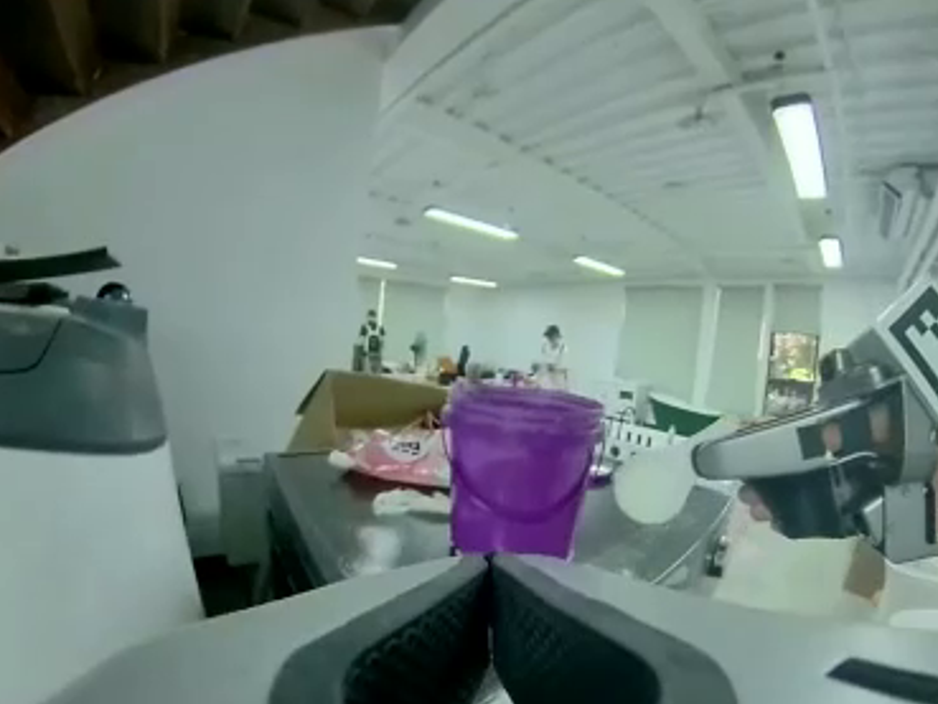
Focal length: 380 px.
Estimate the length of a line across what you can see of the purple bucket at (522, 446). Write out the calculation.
True size ~ 12.7 cm
Edge pixels: (453, 468), (587, 475)
Apparent size = sqrt((587 - 453)**2 + (475 - 468)**2) = 134 px
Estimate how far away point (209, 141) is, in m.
1.080
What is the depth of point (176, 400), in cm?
113.7
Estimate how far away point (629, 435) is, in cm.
326.8
